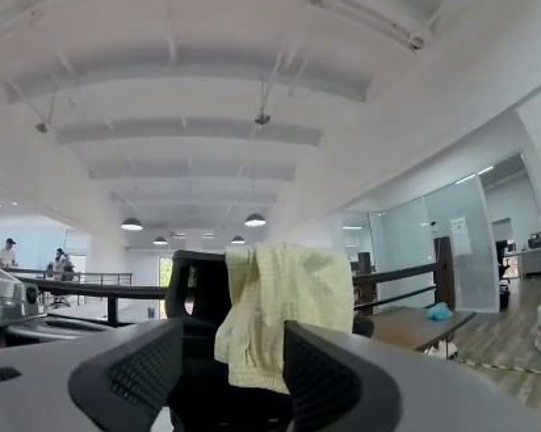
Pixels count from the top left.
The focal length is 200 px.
more remote of the spot at (x=356, y=59) and the spot at (x=233, y=96) - The spot at (x=233, y=96).
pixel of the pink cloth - Can't see any pink cloth.
the yellow garment/the spot at (x=353, y=184) closer to camera - The yellow garment.
